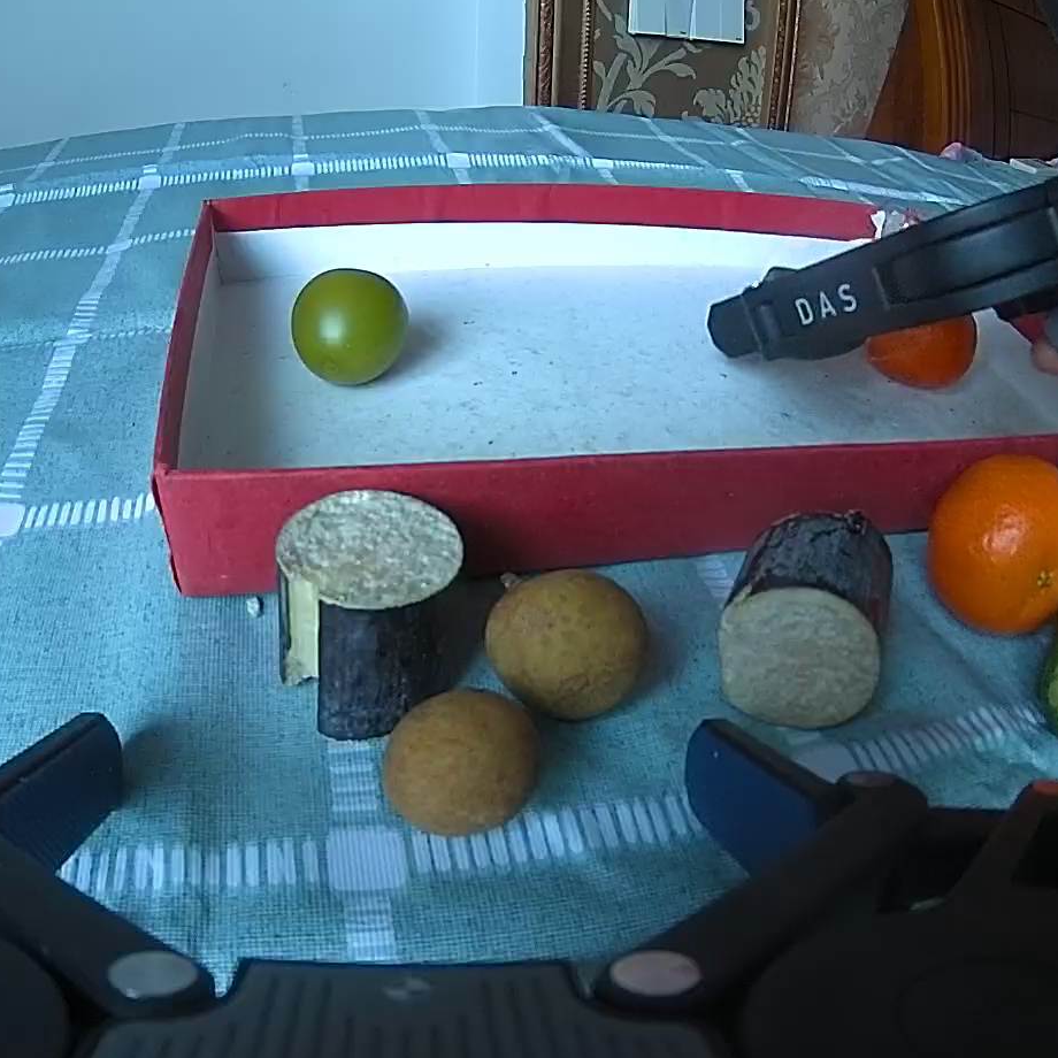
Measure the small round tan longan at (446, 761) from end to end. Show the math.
Physical size ≈ 2.5 cm
Endpoints: (383, 756), (536, 769)
Size in pixels = √((536 - 383)² + (769 - 756)²) = 154 px
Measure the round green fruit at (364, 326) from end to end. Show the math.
Physical size ≈ 3.3 cm
Endpoints: (291, 326), (407, 326)
Size in pixels = 407 - 291 = 116 px
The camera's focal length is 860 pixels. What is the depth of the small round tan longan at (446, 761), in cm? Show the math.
Depth = focal length · physical size / size in pixels = 860 · 2.5 / 154 = 14.0 cm
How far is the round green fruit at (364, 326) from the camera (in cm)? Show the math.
Depth = focal length · physical size / size in pixels = 860 · 3.3 / 116 = 24.5 cm
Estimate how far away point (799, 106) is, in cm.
100.2
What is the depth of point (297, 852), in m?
0.14
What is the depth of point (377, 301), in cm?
23.6
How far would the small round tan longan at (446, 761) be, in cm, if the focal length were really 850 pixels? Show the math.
Depth = focal length · physical size / size in pixels = 850 · 2.5 / 154 = 13.8 cm
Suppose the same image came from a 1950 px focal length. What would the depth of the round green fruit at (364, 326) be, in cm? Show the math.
Depth = focal length · physical size / size in pixels = 1950 · 3.3 / 116 = 55.5 cm
